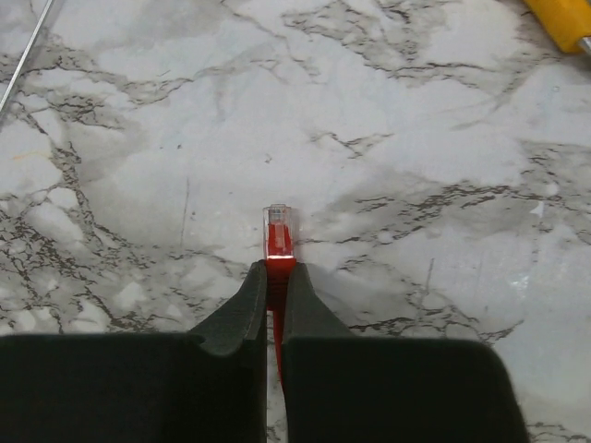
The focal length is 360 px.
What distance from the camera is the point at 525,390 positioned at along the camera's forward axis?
137mm

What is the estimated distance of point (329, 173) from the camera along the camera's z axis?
156 millimetres

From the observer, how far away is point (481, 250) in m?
0.14

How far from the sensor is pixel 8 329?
180 millimetres

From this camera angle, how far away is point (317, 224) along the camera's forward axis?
15.6 centimetres

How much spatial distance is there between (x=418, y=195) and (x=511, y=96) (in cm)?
5.4

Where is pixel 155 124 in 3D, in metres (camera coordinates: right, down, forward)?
(-0.069, -0.049, 0.173)

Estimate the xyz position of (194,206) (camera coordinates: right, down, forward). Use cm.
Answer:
(-4.8, -0.9, 16.6)

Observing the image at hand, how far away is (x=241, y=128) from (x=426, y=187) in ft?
0.28

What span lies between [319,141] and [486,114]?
2.71 inches

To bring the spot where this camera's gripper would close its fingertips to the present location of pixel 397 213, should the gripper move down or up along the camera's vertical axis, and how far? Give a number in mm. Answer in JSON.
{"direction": "up", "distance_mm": 24}

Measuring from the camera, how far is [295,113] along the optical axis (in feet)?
0.53

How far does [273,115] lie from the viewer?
16.3 cm

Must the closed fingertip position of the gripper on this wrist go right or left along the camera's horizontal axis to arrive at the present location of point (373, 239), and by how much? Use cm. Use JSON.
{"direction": "right", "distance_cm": 3.8}

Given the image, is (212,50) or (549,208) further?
(212,50)

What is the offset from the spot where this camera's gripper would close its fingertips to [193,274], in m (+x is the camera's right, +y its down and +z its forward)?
(-0.041, 0.003, 0.015)

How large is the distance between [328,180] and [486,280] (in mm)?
75

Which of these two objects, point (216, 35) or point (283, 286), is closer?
point (283, 286)

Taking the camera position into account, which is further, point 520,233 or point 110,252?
point 110,252

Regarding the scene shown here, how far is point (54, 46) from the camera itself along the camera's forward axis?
18.7 cm

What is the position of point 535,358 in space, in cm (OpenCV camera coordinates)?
(9.0, 5.1, 13.7)

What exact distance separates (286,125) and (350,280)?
7.3 cm

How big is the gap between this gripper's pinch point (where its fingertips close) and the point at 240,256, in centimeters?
2.3

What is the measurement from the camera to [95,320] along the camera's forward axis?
6.74 inches

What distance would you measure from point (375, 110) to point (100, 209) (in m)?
0.14
